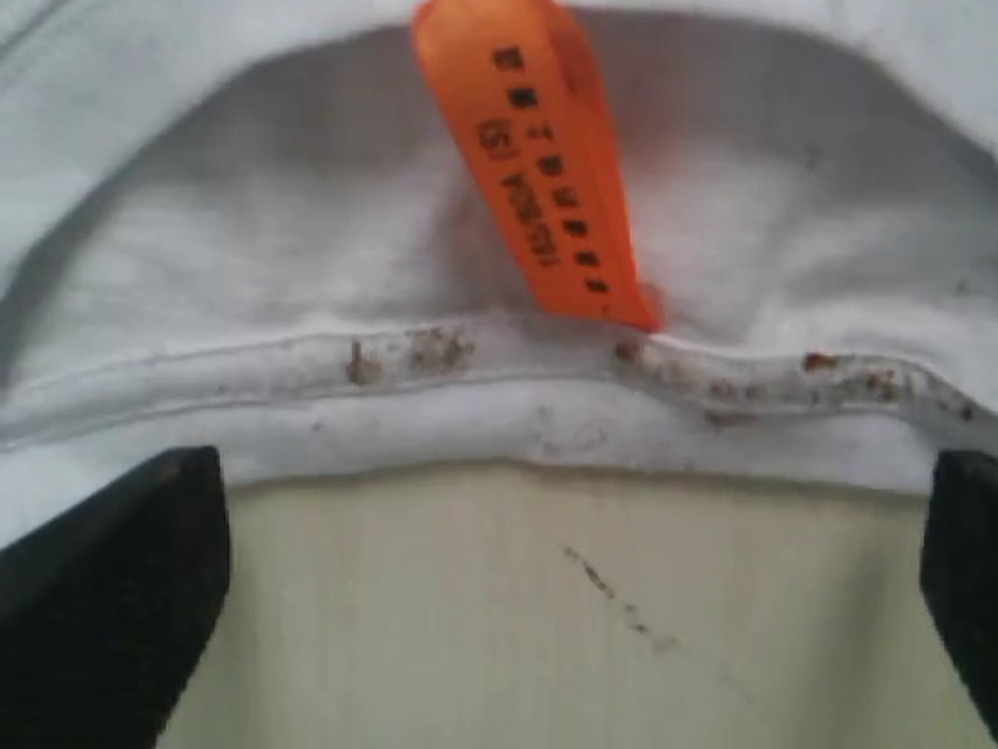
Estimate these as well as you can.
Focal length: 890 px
Only counting the approach direction, the collar is forward of the fingertip plane by 0.013 m.
Lining the jaws up with the collar requires a translation of 0.006 m left and 0.012 m up.
Aligning the claw with the orange tag in the gripper's own frame takes 0.005 m left and 0.049 m up.
